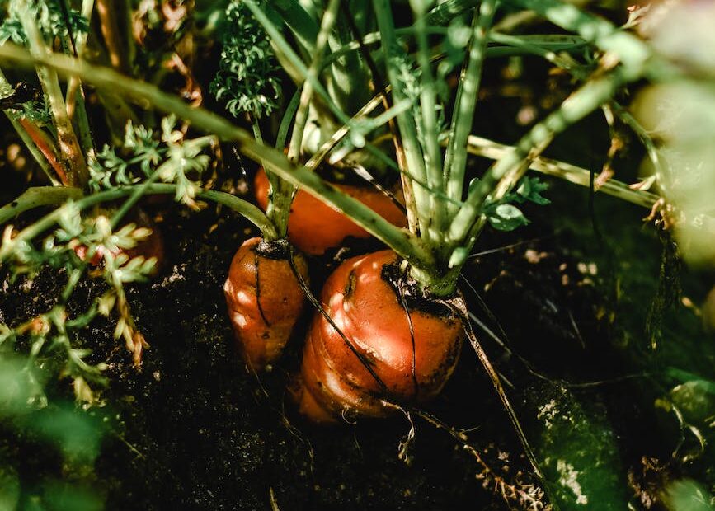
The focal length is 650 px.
viewer distance to the green stem near x=564, y=171: 191 mm
depth to the spot at pixel x=274, y=5: 174 mm
the carrot near x=375, y=343 distance from viewpoint: 177 mm
the spot at pixel x=670, y=163 or the spot at pixel x=538, y=260 nearer camera: the spot at pixel x=670, y=163
the spot at pixel x=482, y=279 depth value: 224 mm
distance from the carrot near x=375, y=343 to the spot at pixel x=482, y=279: 63 mm
Distance (the spot at pixel x=274, y=5, the green stem near x=564, y=171): 95 mm
